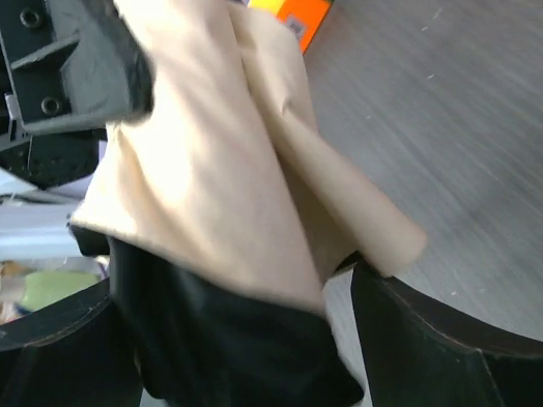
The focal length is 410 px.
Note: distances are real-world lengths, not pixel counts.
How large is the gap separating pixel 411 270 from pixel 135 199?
33.1 centimetres

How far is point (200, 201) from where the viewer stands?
0.098m

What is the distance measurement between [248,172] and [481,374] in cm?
6.6

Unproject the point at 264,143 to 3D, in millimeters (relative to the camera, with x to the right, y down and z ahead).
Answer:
(-2, -16, 108)

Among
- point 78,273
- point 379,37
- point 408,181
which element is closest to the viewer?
point 408,181

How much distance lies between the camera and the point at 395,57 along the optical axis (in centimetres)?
43.6

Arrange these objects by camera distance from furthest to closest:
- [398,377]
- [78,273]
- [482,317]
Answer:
[78,273]
[482,317]
[398,377]

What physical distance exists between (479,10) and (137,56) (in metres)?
0.388

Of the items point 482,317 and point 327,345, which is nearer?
point 327,345

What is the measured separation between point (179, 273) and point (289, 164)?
44 millimetres

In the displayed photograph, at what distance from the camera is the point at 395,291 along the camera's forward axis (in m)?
0.107

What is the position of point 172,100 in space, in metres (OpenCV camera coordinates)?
(-0.024, -0.025, 0.100)

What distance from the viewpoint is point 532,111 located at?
33.3 cm

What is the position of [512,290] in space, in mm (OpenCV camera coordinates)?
(189, 68, 317)

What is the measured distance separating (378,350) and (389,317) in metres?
0.015

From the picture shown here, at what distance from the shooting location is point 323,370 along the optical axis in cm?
10.7

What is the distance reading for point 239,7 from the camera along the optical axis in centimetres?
12.2

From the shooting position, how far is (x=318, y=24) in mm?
521

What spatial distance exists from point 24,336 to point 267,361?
0.057 m

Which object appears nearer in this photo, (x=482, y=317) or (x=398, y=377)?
(x=398, y=377)

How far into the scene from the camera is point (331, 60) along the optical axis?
1.643 ft

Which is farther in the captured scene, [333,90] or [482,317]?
[333,90]

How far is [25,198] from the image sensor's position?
432 millimetres
